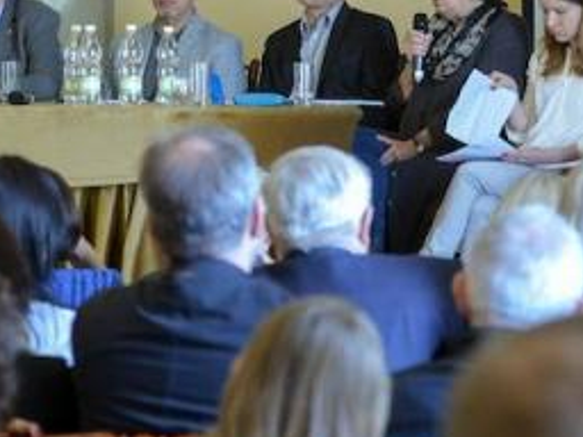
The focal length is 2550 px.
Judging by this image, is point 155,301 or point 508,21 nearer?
point 155,301

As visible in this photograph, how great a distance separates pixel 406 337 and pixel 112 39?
220 inches

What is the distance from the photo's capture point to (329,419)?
321cm

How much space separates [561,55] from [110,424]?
4.62 m

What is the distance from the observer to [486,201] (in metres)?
8.59

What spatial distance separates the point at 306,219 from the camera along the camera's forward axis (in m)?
5.09

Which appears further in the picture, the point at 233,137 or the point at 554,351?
the point at 233,137

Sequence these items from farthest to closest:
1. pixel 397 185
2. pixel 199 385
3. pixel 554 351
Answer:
pixel 397 185 → pixel 199 385 → pixel 554 351

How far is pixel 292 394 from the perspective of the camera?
10.5ft

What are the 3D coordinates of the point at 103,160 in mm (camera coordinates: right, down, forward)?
(-608, -188, 8257)

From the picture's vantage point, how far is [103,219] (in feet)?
27.3

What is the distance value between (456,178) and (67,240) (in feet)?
11.0

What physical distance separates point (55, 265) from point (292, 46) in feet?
13.4

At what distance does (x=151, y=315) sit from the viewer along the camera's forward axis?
4.38m

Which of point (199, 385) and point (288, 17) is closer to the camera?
point (199, 385)

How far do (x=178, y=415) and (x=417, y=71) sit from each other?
15.6 ft

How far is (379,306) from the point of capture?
4.90 metres

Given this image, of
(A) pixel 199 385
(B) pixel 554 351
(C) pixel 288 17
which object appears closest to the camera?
(B) pixel 554 351

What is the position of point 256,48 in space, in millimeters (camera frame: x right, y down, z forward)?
(-143, -691, 10396)

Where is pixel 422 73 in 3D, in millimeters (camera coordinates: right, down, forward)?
(456, -505, 8955)

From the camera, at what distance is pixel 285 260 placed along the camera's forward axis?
504cm

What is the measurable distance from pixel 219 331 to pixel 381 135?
4.69m

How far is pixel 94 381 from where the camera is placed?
4392 millimetres
